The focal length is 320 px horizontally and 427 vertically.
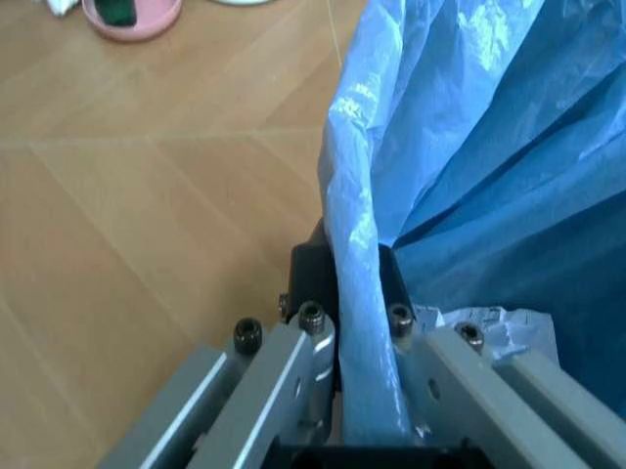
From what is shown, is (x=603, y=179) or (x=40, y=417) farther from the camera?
(x=40, y=417)

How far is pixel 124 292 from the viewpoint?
467 millimetres

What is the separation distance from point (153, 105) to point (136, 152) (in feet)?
0.313

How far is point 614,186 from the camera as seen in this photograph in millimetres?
153

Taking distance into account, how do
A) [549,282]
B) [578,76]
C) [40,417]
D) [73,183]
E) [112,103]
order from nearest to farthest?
[578,76] < [549,282] < [40,417] < [73,183] < [112,103]

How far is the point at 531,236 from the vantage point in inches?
7.05

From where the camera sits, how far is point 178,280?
482 millimetres

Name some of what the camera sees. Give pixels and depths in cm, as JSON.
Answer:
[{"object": "blue liner", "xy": [470, 146], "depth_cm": 17.7}]

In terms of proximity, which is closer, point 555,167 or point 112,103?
point 555,167

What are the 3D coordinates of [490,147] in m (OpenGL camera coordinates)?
(0.100, 0.038, -0.173)

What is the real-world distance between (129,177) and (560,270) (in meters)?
0.597

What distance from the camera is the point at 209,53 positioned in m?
0.697

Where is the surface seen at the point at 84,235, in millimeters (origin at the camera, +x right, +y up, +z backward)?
(-358, 2, -497)

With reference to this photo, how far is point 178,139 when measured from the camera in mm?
592

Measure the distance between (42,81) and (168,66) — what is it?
0.238 m

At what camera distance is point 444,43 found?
0.461 ft

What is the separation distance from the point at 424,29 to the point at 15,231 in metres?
0.626

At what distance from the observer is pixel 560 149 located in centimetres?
16.3
